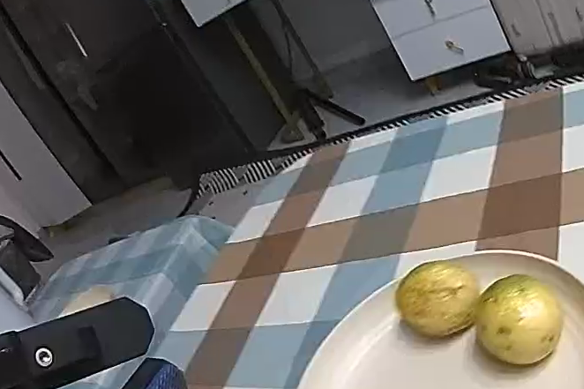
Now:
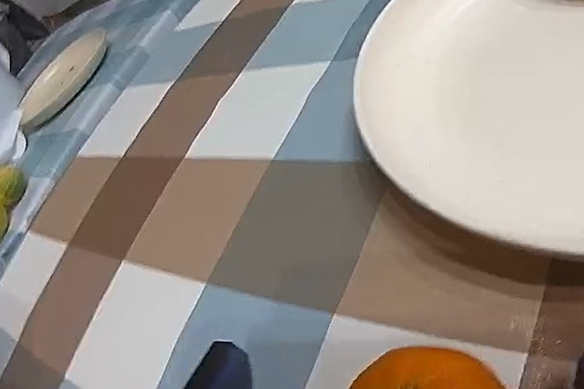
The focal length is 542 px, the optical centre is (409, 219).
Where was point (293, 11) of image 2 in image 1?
[255, 333]
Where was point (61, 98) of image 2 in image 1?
hidden
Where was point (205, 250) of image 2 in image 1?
out of view
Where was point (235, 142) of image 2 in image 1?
out of view
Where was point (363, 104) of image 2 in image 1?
out of view
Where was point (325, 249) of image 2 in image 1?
out of view
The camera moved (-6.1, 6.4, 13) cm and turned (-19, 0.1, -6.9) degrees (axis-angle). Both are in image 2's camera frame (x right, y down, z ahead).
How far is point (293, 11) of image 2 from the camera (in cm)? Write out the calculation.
Same point in image 1: (255, 333)
Lens distortion: too large to triangulate
Depth by eye ≈ 32.3 cm
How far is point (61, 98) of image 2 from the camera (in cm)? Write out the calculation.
Same point in image 1: hidden, so can't triangulate
Depth by eye ≈ 63.5 cm
